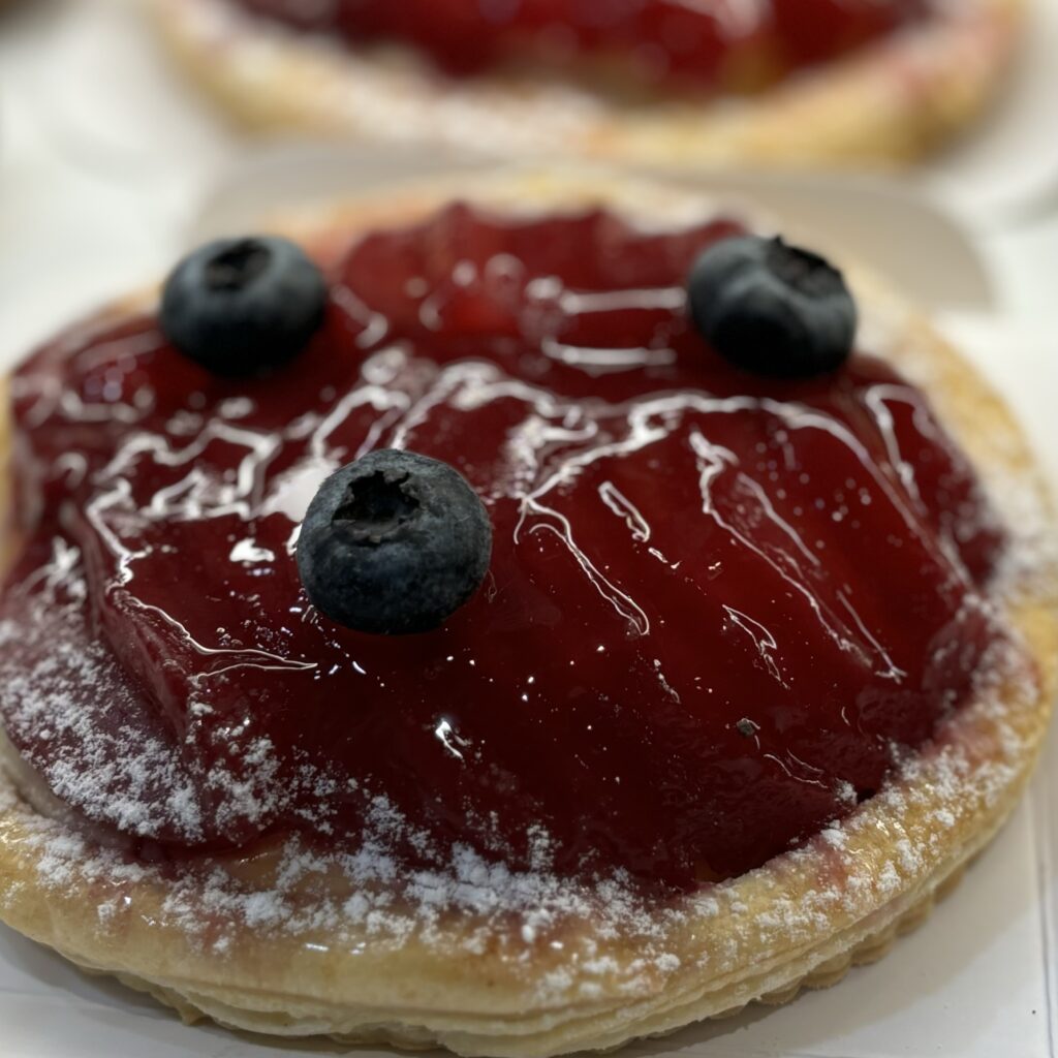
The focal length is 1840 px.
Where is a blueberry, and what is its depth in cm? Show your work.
Position in the image: (393, 543)
Endpoints: (304, 584), (481, 503)
Apparent size = √((481 - 304)² + (584 - 503)²) = 195 px
True size ≈ 1.6 cm
Depth = focal length · true size / apparent size = 1840 · 1.6 / 195 = 15.1 cm
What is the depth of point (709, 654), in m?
0.157
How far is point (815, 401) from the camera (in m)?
0.177
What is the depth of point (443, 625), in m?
0.156
